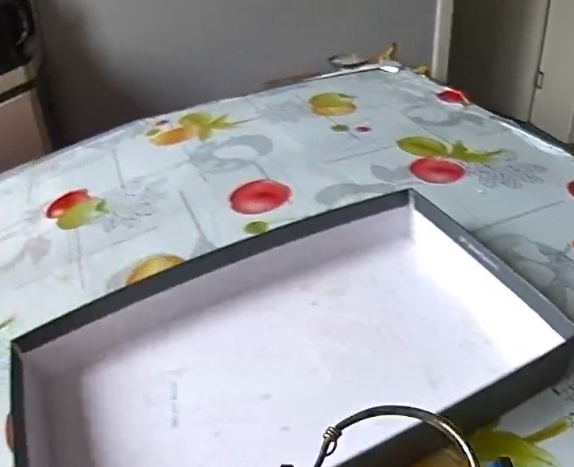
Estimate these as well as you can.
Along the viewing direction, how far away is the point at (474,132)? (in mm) roughly 528mm
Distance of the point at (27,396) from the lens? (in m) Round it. roughly 0.26m
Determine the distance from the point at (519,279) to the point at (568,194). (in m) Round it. roughly 0.20m
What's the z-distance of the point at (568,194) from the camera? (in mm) roughly 407mm
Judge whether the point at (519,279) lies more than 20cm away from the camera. yep
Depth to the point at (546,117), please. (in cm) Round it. roughly 230cm
